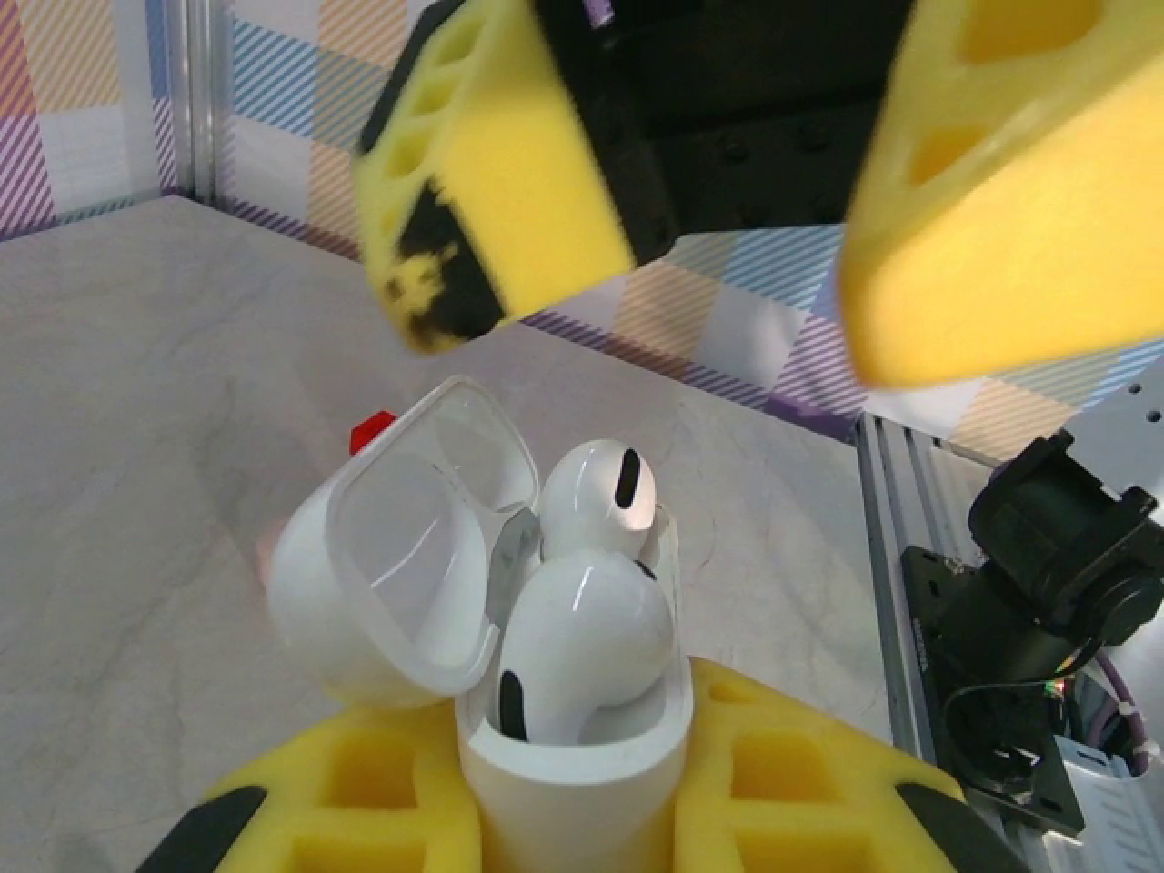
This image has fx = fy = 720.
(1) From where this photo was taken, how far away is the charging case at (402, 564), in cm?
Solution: It's 6.3 cm away.
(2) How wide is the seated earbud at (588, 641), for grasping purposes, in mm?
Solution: Roughly 15 mm.
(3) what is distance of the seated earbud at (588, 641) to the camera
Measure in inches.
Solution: The seated earbud at (588, 641) sits about 2.4 in away.
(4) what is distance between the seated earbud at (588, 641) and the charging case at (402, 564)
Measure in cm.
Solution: roughly 1.8 cm
